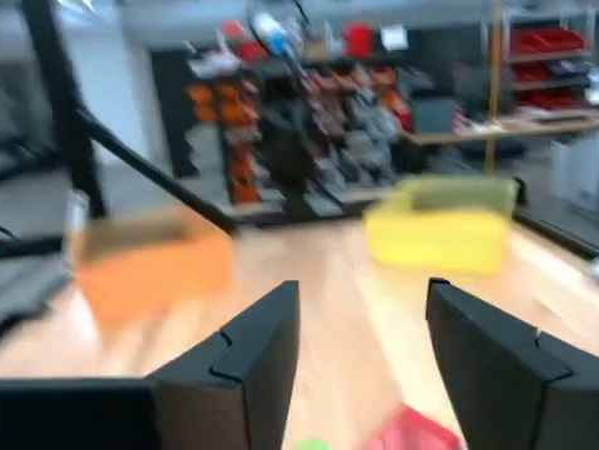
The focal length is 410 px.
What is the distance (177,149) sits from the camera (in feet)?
13.07

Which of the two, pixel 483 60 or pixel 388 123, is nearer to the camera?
pixel 388 123

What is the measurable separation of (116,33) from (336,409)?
4.45 metres

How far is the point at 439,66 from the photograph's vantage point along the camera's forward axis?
3.83 m

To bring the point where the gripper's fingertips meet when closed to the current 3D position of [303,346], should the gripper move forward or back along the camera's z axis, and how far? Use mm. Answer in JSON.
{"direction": "forward", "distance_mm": 293}

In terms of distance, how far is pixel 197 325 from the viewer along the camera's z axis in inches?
18.25

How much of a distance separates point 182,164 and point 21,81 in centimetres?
156.7

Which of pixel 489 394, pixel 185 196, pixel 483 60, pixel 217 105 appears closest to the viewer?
pixel 489 394

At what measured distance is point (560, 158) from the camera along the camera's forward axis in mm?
3166

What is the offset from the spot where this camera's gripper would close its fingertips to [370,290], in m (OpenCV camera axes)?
(0.070, 0.062, 0.386)

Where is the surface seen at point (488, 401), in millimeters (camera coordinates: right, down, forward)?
(35, 32, 72)

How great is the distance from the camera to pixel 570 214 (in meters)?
2.96

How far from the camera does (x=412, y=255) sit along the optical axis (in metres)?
0.54

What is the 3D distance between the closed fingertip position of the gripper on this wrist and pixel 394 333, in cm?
32.2

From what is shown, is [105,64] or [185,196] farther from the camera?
[105,64]

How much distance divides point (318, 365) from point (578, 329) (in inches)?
10.04

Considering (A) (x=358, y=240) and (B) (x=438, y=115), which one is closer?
(A) (x=358, y=240)

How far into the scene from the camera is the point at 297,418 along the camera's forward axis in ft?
1.03

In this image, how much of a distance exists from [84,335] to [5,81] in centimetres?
431.5

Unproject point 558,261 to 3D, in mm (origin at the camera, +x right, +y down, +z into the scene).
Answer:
(341, 49, 508)

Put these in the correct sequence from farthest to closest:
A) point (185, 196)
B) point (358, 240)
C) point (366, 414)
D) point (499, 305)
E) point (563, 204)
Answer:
point (563, 204)
point (185, 196)
point (358, 240)
point (499, 305)
point (366, 414)

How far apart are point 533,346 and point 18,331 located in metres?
0.58

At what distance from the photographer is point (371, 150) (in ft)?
7.52

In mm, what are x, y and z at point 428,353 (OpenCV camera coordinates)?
(121, 120, 370)

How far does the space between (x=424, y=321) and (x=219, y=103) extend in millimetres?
2386

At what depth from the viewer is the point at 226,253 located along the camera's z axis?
0.54 metres

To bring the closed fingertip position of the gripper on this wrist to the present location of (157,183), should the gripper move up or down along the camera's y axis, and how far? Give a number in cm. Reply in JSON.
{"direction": "up", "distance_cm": 9.2}
